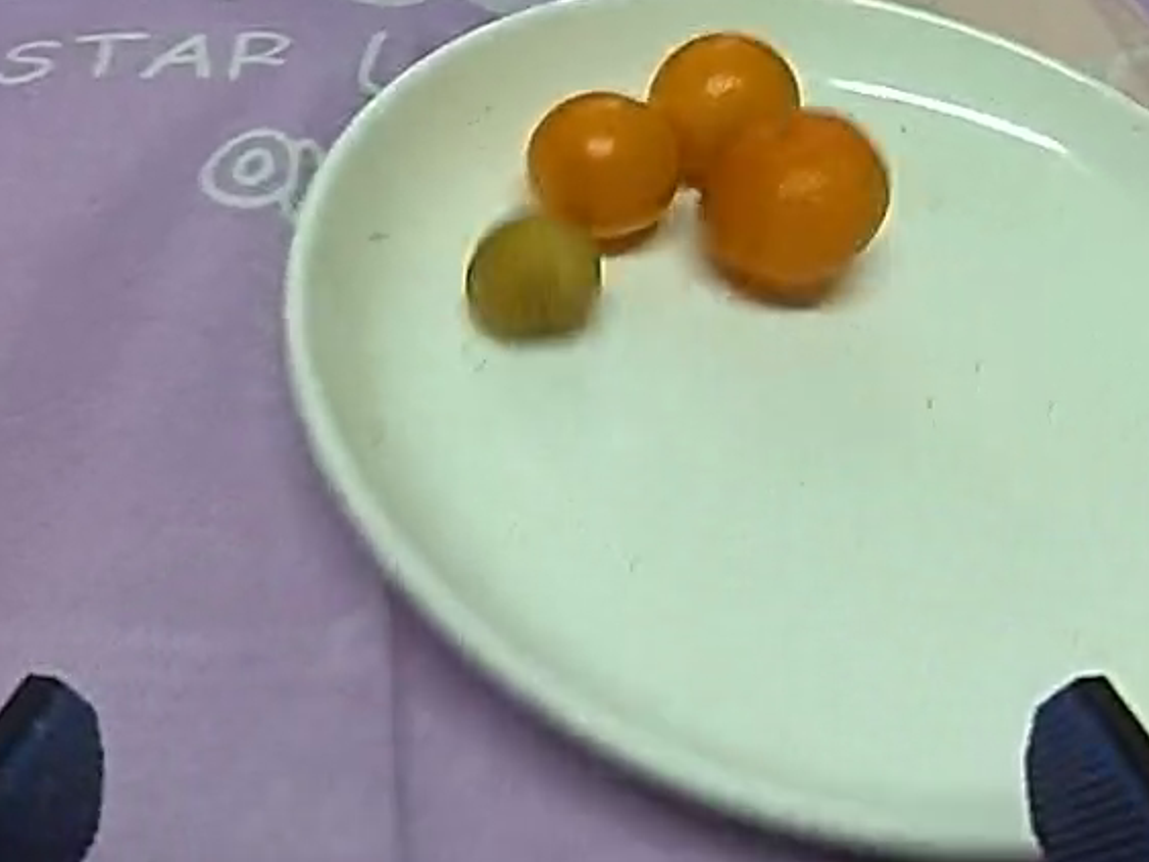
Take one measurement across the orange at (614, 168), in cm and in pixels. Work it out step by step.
True size ≈ 3.5 cm
Endpoints: (540, 125), (670, 201)
Size in pixels = √((670 − 540)² + (201 − 125)²) = 151 px
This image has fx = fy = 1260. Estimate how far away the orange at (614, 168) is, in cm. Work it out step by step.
Distance from the camera = focal length × true size / size in pixels = 1260 × 3.5 / 151 = 29.2 cm
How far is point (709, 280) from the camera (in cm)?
29.9
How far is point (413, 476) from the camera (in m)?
0.24
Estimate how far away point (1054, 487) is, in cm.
26.5
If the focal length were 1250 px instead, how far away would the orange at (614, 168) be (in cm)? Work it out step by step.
Distance from the camera = focal length × true size / size in pixels = 1250 × 3.5 / 151 = 29.0 cm
